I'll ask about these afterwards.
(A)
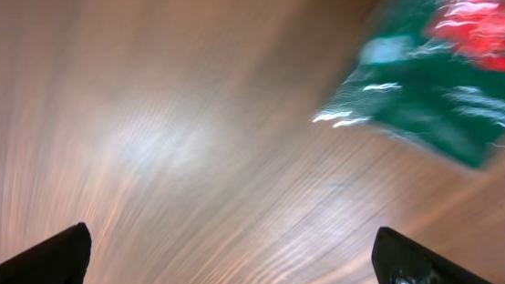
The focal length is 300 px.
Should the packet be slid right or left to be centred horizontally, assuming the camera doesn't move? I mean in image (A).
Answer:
left
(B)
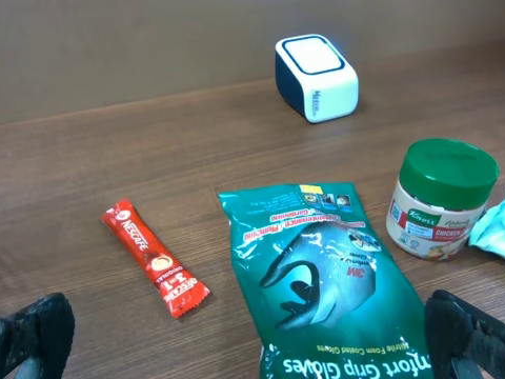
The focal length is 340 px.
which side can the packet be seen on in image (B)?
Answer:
right
